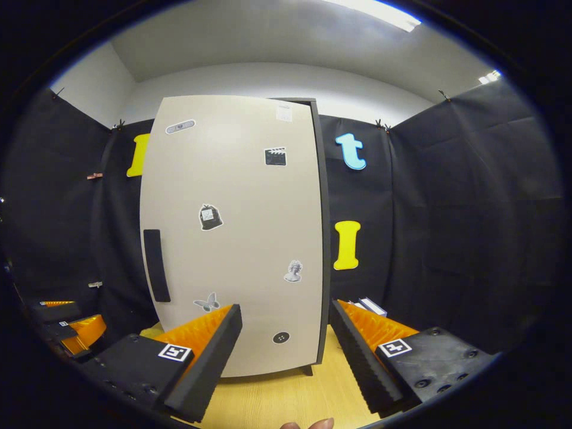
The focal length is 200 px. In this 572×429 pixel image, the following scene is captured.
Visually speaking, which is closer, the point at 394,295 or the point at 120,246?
the point at 120,246

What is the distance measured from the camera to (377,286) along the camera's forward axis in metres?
1.093

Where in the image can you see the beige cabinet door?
(238,238)

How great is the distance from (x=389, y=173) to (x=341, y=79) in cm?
102.0

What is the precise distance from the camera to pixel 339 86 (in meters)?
1.187

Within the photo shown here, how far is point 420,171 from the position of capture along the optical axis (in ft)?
3.027

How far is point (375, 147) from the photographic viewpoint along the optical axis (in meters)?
1.190

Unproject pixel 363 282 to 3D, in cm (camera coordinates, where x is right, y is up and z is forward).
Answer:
(50.5, -49.4, 108.7)

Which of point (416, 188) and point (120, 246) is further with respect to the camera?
point (416, 188)

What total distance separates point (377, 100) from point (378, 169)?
855 millimetres

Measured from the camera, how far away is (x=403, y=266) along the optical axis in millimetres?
1008

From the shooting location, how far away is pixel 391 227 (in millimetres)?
1129

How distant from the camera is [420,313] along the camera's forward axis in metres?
0.784

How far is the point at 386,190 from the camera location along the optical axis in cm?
115.2

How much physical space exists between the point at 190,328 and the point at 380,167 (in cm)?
136.1

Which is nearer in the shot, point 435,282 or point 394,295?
point 435,282

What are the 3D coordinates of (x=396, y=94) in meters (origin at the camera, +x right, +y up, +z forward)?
(1.177, 1.444, 1.378)

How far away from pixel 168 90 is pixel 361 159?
4.533 feet
